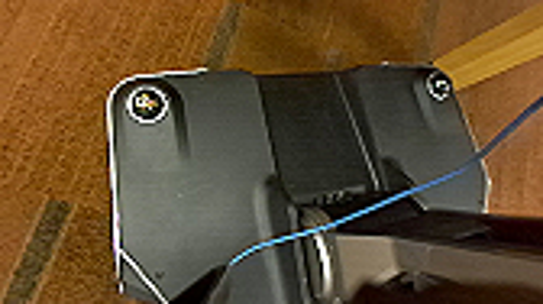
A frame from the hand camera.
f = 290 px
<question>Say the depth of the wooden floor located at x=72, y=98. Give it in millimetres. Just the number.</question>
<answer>663</answer>
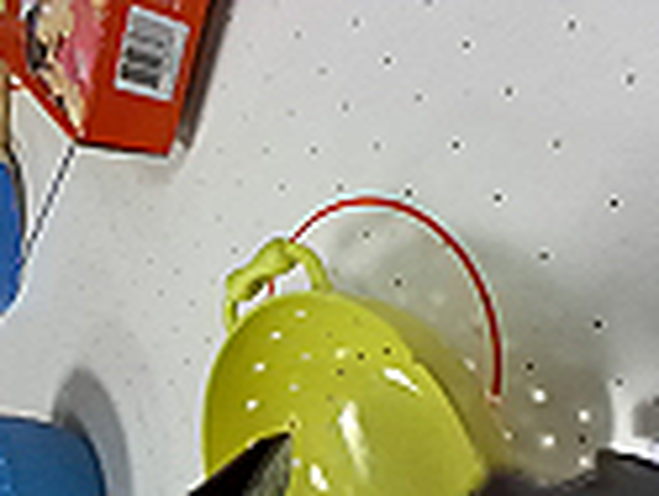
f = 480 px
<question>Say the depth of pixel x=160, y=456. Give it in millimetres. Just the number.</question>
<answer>320</answer>
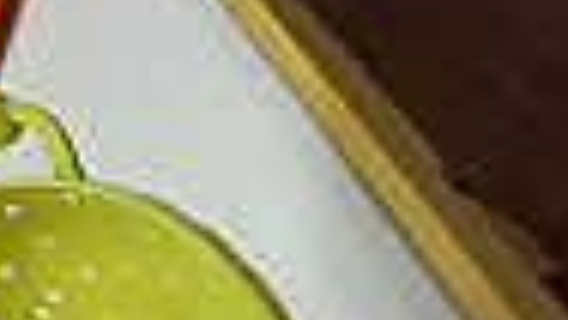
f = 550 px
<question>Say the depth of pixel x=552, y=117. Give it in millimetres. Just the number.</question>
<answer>925</answer>
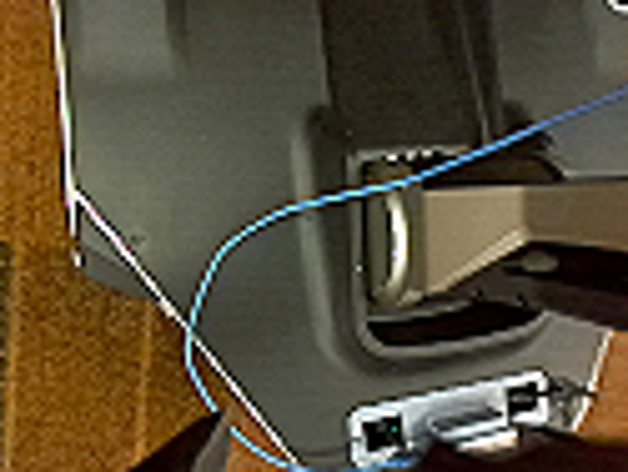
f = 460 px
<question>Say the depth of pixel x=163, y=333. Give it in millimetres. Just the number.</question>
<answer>683</answer>
